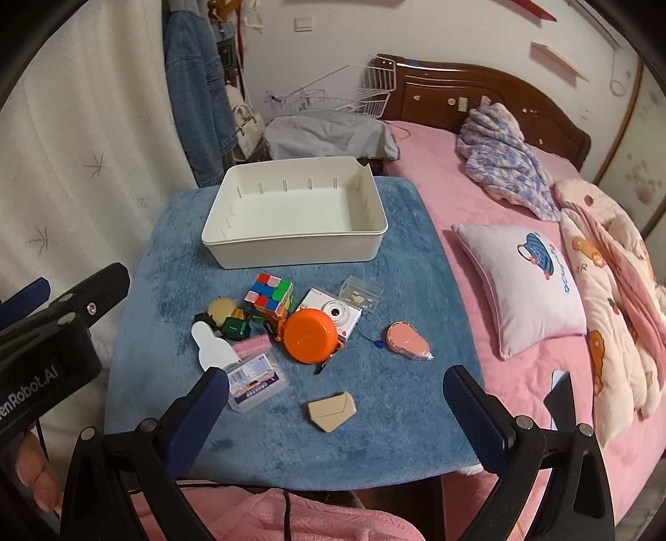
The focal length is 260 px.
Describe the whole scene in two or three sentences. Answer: A table with a blue cover stands in a bedroom, holding a white plastic bin and a pile of small items. To the right is a bed with pink bedding, a pillow and rumpled blankets, and a pale curtain hangs on the left. Black gripper arms reach in from the lower part of the view.
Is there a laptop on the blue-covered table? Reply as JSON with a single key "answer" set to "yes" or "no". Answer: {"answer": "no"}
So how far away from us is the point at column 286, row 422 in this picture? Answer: 0.318 metres
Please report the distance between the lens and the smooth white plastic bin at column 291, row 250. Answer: 0.419 metres
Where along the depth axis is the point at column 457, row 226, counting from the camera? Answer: 0.641 metres
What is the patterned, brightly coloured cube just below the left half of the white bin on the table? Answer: A Rubik's-style puzzle cube
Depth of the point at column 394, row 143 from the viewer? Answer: 0.895 metres
